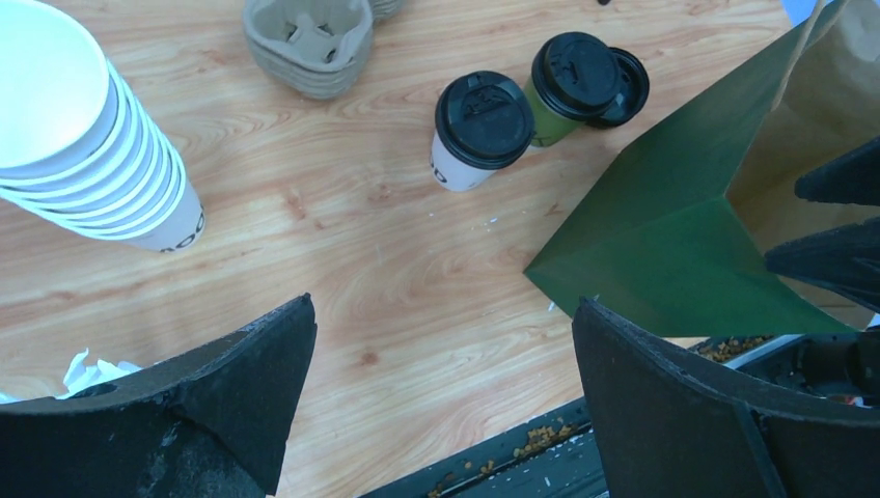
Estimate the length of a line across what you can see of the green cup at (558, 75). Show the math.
Real size: about 8.0 cm
Endpoints: (541, 48), (586, 120)
Size in the image = sqrt((586 - 541)^2 + (120 - 48)^2) = 85 px
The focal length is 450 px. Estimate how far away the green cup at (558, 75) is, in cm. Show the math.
Distance = focal length * real size / size in the image = 450 * 8.0 / 85 = 42.4 cm
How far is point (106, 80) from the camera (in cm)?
21.5
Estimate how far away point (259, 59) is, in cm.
41.5
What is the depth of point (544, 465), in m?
0.457
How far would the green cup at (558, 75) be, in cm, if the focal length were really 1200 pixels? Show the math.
Distance = focal length * real size / size in the image = 1200 * 8.0 / 85 = 112.9 cm
